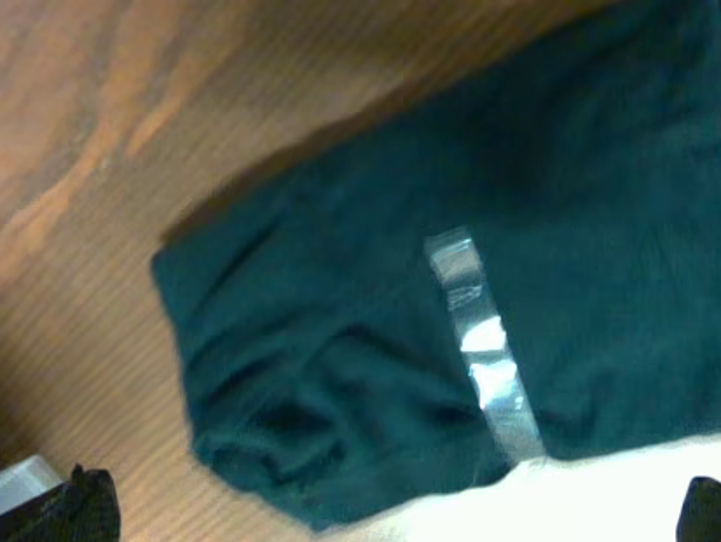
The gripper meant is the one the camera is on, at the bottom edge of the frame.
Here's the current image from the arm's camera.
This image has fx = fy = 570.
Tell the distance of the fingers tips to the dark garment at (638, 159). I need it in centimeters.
10.8
